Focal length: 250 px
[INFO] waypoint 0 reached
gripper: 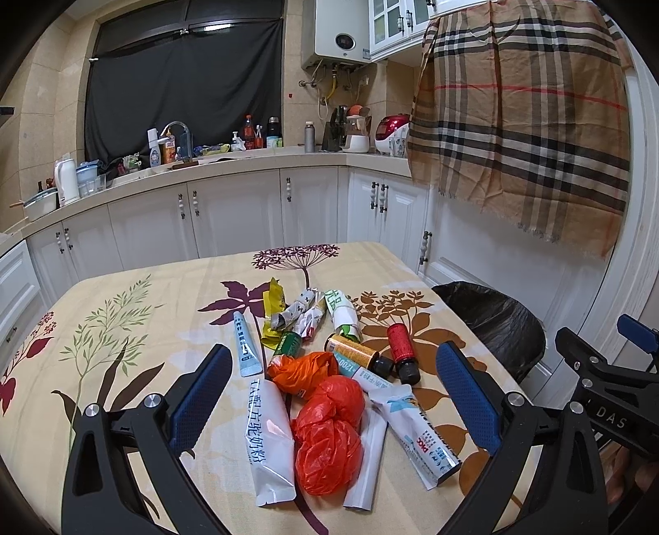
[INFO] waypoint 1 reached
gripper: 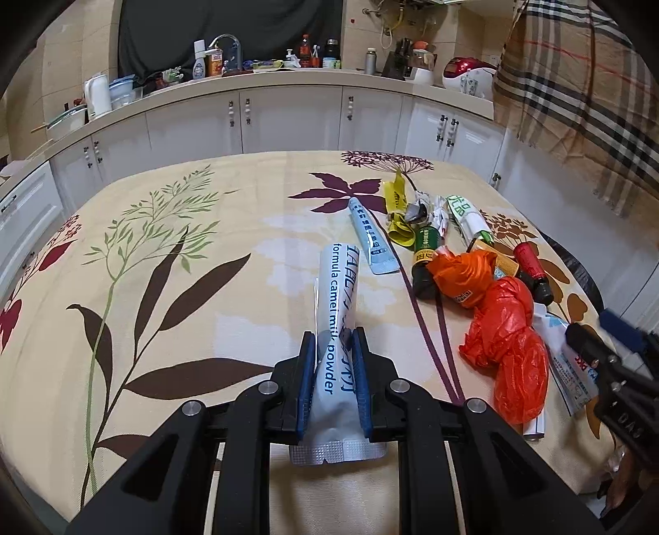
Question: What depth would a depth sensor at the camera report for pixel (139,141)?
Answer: 29 inches

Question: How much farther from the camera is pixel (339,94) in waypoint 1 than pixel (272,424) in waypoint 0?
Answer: 28 inches

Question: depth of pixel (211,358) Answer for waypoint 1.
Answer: 5 inches

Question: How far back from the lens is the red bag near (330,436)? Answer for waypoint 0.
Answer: 6 inches

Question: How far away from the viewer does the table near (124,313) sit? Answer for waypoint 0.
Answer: 12 inches

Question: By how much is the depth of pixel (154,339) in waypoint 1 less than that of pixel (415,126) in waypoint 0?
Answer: 18 inches

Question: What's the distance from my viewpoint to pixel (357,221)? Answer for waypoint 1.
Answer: 9 inches

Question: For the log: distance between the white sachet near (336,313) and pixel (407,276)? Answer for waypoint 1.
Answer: 4 inches

